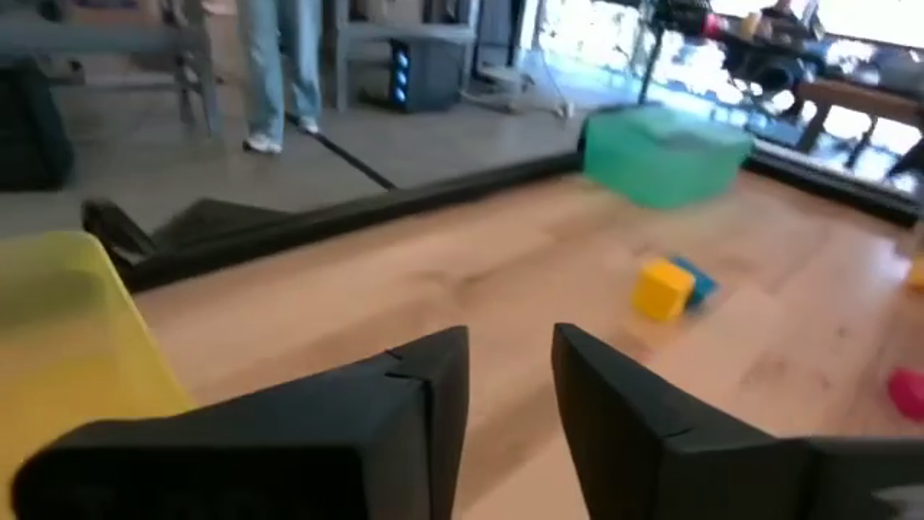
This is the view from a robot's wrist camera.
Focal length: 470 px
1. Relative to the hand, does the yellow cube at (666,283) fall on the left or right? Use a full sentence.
Horizontally, the yellow cube at (666,283) is offset from the gripper to the right.
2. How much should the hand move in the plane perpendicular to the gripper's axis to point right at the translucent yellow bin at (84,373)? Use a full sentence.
Aiming the tool tip at the translucent yellow bin without moving forward requires 20.3 cm left and 7.5 cm down.
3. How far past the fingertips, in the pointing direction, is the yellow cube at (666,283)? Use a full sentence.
The axial distance from the jaws to the yellow cube at (666,283) is 20.2 cm.
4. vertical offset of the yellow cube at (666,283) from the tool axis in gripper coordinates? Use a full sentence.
For the arm to point straight at the yellow cube at (666,283), its up/down shift in gripper coordinates is 6.6 cm down.
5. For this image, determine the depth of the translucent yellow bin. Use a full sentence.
The scene depth at the translucent yellow bin is 23.3 cm.
